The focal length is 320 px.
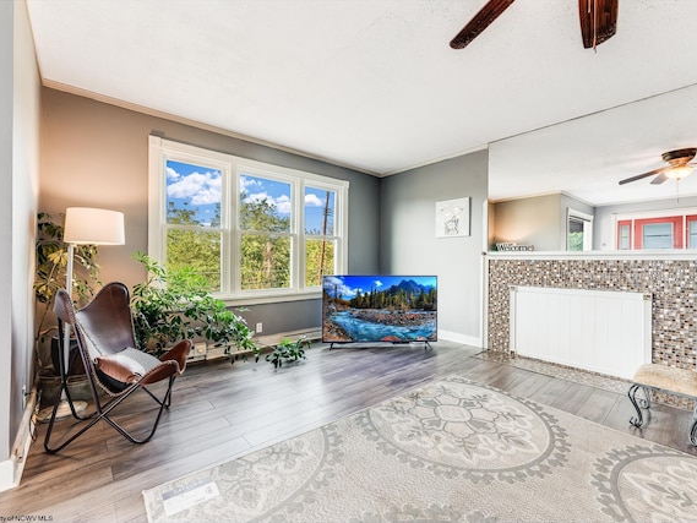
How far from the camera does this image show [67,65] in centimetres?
253

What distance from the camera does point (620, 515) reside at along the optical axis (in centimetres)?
134

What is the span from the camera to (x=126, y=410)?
2419mm

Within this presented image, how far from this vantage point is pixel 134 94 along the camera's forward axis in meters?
2.94

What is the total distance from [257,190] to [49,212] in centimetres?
190

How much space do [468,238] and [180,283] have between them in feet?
11.1

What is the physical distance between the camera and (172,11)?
1932 mm

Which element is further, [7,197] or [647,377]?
[647,377]

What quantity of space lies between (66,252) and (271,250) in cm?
194

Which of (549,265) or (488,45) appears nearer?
(488,45)

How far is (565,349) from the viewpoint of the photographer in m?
3.23

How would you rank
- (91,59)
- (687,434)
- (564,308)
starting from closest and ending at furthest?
(687,434), (91,59), (564,308)

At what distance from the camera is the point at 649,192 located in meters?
2.69

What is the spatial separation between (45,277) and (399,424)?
2950 millimetres

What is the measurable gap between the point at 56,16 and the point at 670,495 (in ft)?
13.9

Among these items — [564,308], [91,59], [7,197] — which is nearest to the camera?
[7,197]

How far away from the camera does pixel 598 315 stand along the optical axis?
9.89ft

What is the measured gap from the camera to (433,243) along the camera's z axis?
15.0 ft

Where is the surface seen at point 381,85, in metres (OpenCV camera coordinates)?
(0.28, -1.46, 2.62)

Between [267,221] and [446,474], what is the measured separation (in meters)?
3.33

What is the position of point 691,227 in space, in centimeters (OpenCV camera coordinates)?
(282, -28, 246)

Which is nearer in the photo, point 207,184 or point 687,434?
point 687,434

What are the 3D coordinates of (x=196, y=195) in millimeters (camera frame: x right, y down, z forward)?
(-1659, -730, 3607)
